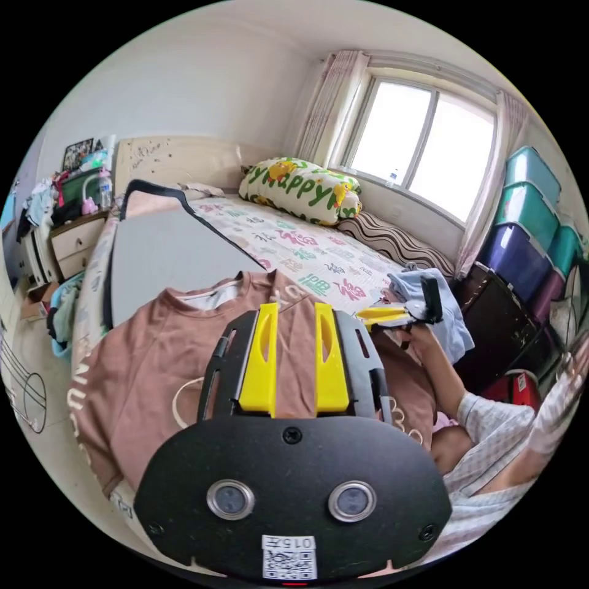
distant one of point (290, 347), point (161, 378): point (290, 347)
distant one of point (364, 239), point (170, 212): point (364, 239)
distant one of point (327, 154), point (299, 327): point (327, 154)
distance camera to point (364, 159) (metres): 1.40
